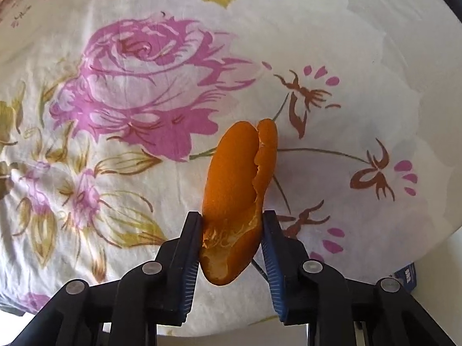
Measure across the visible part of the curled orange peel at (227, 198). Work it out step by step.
Actual size ≈ 2.8 cm
Edges: (203, 194), (263, 206)
Apparent size = √((263 − 203)² + (206 − 194)²) = 61 px
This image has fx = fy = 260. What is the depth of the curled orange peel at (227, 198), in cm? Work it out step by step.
Depth = focal length × actual size ÷ apparent size = 260 × 2.8 ÷ 61 = 11.9 cm
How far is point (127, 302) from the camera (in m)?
0.061
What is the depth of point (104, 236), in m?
0.150
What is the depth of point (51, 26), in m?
0.225
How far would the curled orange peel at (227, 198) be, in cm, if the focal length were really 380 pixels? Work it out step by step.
Depth = focal length × actual size ÷ apparent size = 380 × 2.8 ÷ 61 = 17.4 cm
